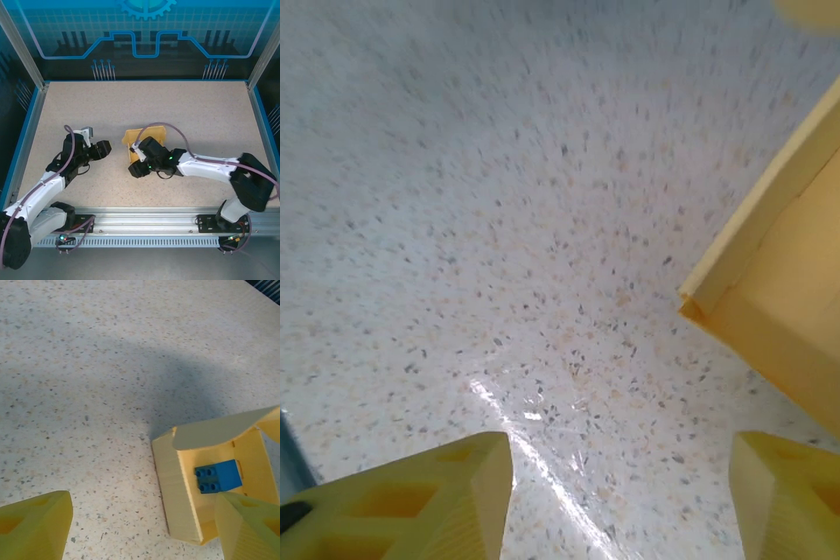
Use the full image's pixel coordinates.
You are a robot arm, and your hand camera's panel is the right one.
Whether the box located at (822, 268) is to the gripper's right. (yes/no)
yes

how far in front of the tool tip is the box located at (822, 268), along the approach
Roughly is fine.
around 9cm

